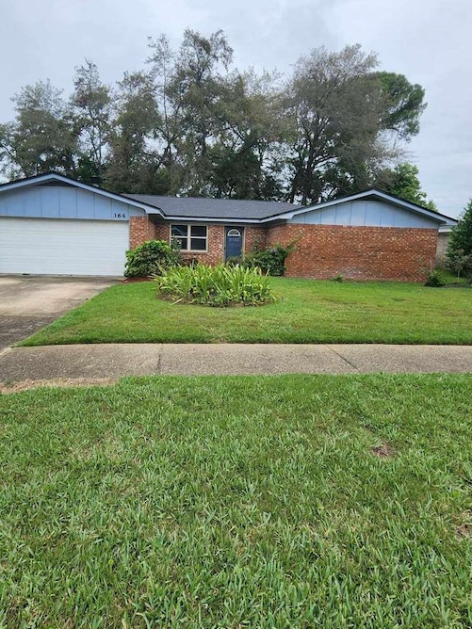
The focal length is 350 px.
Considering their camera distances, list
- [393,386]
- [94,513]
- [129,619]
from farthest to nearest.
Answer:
[393,386]
[94,513]
[129,619]

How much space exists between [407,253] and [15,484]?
14.9 metres

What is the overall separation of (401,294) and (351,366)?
709cm

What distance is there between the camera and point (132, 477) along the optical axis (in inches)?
82.7

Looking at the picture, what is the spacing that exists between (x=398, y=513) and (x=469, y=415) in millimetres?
1562

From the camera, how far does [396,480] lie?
2.22 m

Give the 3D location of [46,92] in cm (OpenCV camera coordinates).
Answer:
(-1487, -1747, 2580)

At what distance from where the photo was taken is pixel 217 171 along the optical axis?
25.1 metres

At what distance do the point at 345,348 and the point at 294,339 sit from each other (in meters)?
0.70

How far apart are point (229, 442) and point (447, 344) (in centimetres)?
426

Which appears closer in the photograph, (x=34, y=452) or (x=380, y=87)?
(x=34, y=452)

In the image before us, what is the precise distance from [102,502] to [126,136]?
26.0m

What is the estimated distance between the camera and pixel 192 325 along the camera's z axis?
5.62 meters

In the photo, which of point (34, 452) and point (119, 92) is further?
point (119, 92)

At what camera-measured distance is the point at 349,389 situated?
138 inches

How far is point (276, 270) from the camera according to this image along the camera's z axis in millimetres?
13743

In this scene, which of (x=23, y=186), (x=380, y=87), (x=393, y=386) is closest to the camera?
(x=393, y=386)

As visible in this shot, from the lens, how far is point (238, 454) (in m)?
2.37

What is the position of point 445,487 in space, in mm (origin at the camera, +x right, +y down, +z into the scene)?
(1197, 982, 2189)

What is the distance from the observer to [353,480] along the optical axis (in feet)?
7.21

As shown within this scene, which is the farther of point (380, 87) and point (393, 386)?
point (380, 87)

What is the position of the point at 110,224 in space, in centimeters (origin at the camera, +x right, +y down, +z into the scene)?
(-465, -337, 1265)

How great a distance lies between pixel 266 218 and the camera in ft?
47.5
